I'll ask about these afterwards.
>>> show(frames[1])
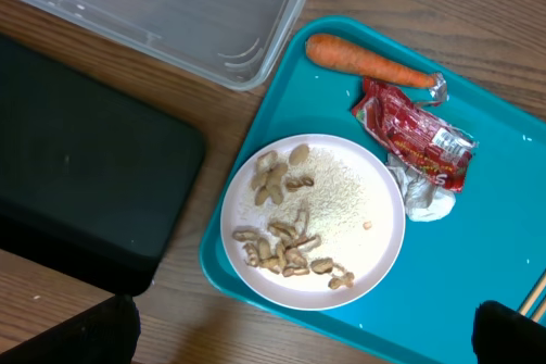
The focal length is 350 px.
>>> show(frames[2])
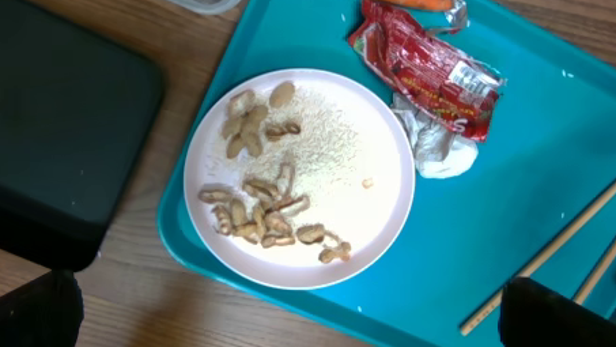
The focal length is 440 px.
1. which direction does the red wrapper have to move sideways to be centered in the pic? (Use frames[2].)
left
